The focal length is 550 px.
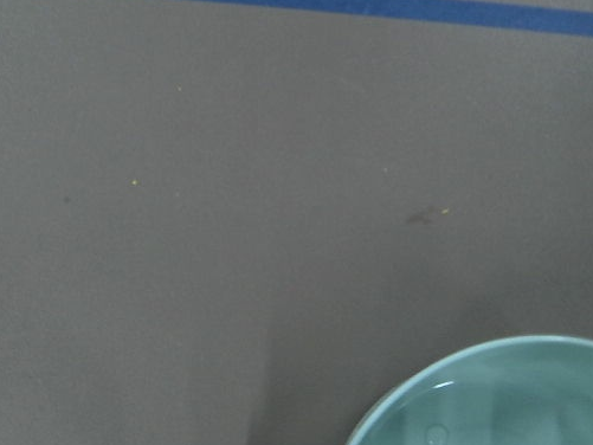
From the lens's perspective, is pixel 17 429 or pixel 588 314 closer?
pixel 17 429

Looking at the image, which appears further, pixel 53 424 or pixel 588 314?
pixel 588 314

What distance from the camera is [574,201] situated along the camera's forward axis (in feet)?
0.643

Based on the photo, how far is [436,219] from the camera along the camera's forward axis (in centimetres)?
19.0

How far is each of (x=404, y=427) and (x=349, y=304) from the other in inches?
1.76

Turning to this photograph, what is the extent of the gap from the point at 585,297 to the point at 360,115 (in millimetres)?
100

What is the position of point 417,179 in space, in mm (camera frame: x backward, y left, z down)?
(-192, -42, -15)

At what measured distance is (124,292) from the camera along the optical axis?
17.8cm

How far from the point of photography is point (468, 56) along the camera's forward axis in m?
0.200

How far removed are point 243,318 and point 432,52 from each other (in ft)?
0.378

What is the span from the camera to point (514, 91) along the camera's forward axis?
0.200 m

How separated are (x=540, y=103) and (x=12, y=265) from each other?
19.0 centimetres

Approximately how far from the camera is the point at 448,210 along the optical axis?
191 millimetres

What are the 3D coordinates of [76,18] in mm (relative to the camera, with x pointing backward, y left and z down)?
(-190, 77, -71)

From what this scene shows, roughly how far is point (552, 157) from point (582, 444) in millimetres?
97

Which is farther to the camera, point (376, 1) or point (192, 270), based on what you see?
point (376, 1)

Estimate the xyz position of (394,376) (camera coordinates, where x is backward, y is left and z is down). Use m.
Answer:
(-0.182, -0.032, 0.051)

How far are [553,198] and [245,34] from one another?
12.2 cm

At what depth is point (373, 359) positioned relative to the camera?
0.596 ft

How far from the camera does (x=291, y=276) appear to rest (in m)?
0.183

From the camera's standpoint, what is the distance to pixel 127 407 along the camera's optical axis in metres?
0.172
